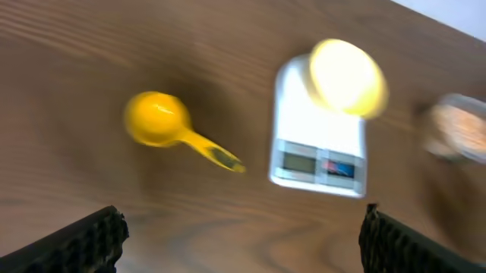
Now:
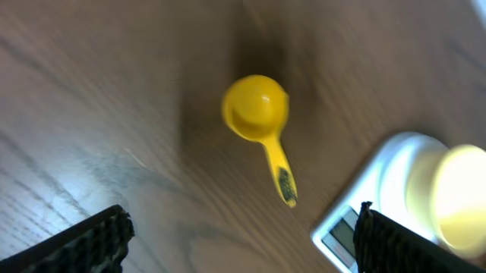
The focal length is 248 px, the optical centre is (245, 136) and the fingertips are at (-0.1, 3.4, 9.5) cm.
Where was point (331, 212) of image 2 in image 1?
[271, 153]
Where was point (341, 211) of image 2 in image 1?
[278, 147]
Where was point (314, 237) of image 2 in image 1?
[273, 180]
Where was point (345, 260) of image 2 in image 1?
[307, 179]
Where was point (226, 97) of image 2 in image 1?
[130, 126]
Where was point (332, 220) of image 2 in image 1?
[275, 158]
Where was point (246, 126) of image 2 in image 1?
[161, 136]
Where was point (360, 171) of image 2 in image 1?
[272, 111]
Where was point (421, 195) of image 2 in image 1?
[315, 94]
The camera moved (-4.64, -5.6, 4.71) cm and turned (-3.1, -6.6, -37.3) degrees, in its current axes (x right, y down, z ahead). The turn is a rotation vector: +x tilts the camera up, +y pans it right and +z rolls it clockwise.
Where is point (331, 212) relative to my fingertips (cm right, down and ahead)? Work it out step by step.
Same point in image 1: (271, 153)
Lens distortion: small
With the camera's turn undone = (271, 153) rotated by (3.1, 6.6, 37.3) degrees = (286, 162)
Disparity in y = 162 - 212 = -50 px
Pixels from centre = 162 - 136 = 26 px
Depth = (focal length * move down - pixels from centre * move ahead) / disparity = (248 * (-5.6) - 26 * 4.71) / (-50) = (-1388.8 - 122.46) / (-50) = -1511.26 / (-50) = 30.2 cm
Right of the camera = (x - centre x) * depth / focal length = (331 - 245) * 30.2 / 248 = 10.5 cm
Down from the camera = (y - centre y) * depth / focal length = (212 - 136) * 30.2 / 248 = 9.3 cm
From the fingertips = (right, down, depth) - fingertips = (10.5, 9.3, 30.2) - (-0.1, 3.4, 9.5) = (10.6, 5.9, 20.7) cm
Would the fingertips close on that exact spot? no
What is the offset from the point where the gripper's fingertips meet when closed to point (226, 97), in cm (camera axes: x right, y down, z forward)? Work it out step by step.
Same point in image 1: (130, 126)
Lens distortion: small
With the camera's turn undone = (130, 126) rotated by (3.1, 6.6, 37.3) degrees = (193, 57)
Disparity in y = 57 - 97 = -40 px
Pixels from centre = 57 - 136 = -79 px
Depth = (focal length * move down - pixels from centre * move ahead) / disparity = (248 * (-5.6) - (-79) * 4.71) / (-40) = (-1388.8 - (-372.09)) / (-40) = -1016.71 / (-40) = 25.4 cm
Right of the camera = (x - centre x) * depth / focal length = (226 - 245) * 25.4 / 248 = -1.9 cm
Down from the camera = (y - centre y) * depth / focal length = (97 - 136) * 25.4 / 248 = -4.0 cm
From the fingertips = (right, down, depth) - fingertips = (-1.9, -4.0, 25.4) - (-0.1, 3.4, 9.5) = (-1.8, -7.4, 15.9) cm
Would the fingertips close on that exact spot? no
